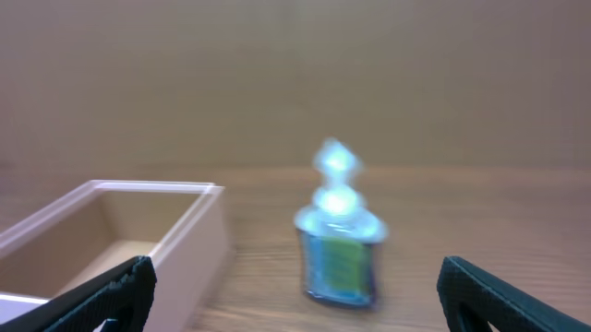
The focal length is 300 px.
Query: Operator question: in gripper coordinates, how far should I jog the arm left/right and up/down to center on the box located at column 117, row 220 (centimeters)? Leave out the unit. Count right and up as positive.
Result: -25.8, -18.4
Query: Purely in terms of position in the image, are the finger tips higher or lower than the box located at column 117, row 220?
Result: lower
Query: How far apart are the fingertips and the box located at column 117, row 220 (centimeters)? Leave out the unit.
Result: 42.8
